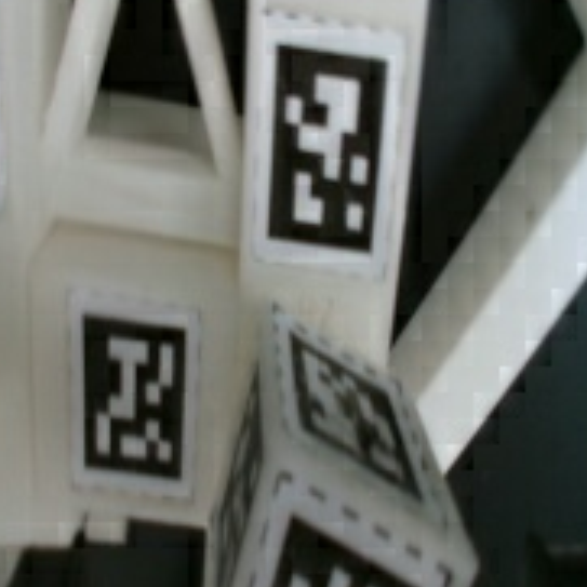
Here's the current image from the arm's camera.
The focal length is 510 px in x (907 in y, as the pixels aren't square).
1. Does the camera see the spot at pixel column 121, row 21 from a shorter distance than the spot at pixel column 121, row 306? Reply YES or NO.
NO
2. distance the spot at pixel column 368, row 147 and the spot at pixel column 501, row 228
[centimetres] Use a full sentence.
The direct distance between the spot at pixel column 368, row 147 and the spot at pixel column 501, row 228 works out to 11.1 cm.
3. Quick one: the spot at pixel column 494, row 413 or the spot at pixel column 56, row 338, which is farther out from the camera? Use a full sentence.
Comparing the spot at pixel column 494, row 413 and the spot at pixel column 56, row 338, the more distant object is the spot at pixel column 494, row 413.
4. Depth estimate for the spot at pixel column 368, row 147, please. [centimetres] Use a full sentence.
The spot at pixel column 368, row 147 has a depth from the camera of 9.7 cm.
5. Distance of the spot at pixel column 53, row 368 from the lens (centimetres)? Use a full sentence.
The picture puts the spot at pixel column 53, row 368 at a depth of 10.4 cm.
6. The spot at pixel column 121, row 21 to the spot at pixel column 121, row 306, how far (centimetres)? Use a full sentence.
The spot at pixel column 121, row 21 and the spot at pixel column 121, row 306 are 10.0 cm apart.
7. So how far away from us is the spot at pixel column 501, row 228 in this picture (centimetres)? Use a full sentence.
The camera is separated from the spot at pixel column 501, row 228 by 19.0 cm.
